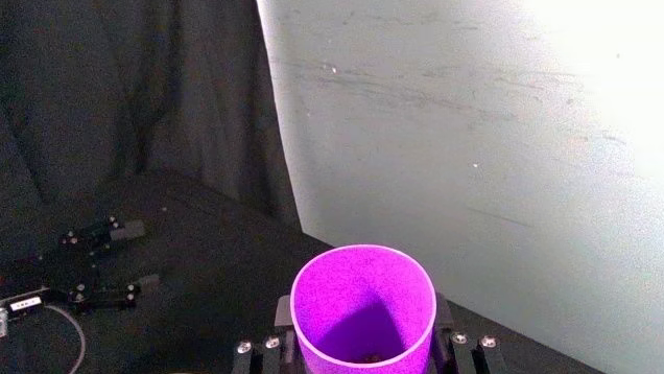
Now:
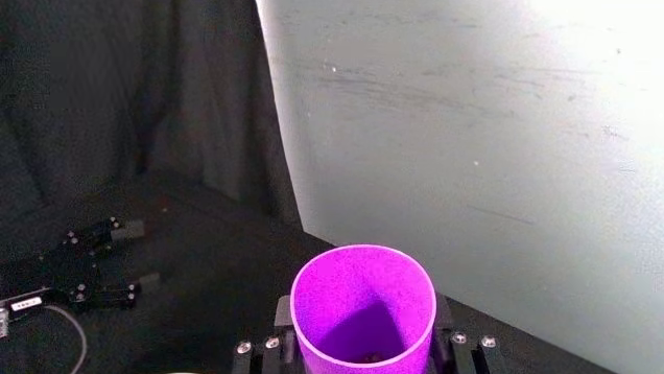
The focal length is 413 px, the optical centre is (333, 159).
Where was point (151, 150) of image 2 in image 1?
[150, 149]
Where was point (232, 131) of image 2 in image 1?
[231, 130]
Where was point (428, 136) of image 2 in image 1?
[427, 138]
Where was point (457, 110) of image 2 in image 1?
[457, 112]
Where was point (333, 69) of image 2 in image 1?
[333, 70]
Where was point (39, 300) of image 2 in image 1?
[38, 300]
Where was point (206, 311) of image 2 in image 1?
[205, 312]
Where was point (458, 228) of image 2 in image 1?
[456, 229]
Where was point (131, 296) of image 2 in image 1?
[130, 296]
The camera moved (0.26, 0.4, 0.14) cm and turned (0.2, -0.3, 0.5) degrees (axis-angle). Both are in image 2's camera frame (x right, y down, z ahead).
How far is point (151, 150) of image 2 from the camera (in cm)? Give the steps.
In image 1: (150, 149)
Lens distortion: small
Without the rotation = (150, 149) rotated by (-0.2, 0.3, -0.5) degrees = (153, 152)
Parallax in x = 153 - 151 = 2 px, too small to triangulate
Depth ≈ 90.5 cm
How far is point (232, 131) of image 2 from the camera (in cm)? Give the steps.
In image 1: (231, 130)
Lens distortion: small
Without the rotation = (231, 130) rotated by (-0.2, 0.3, -0.5) degrees = (233, 132)
Parallax in x = 233 - 232 = 1 px, too small to triangulate
Depth ≈ 96.9 cm
